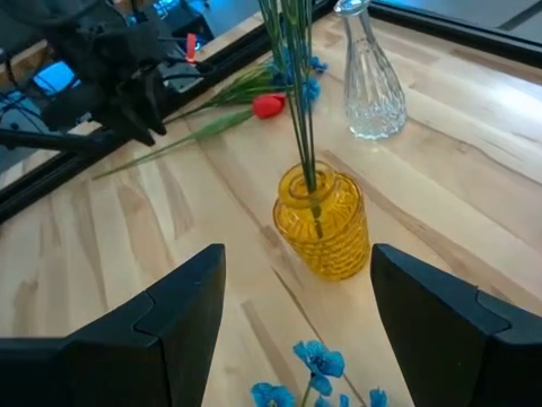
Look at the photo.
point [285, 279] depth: 34.3 centimetres
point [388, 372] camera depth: 26.3 centimetres
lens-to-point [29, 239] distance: 54.9 centimetres
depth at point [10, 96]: 149.5 centimetres
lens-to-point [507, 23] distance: 179.5 centimetres
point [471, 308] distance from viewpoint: 6.8 centimetres
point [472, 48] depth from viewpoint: 45.3 centimetres
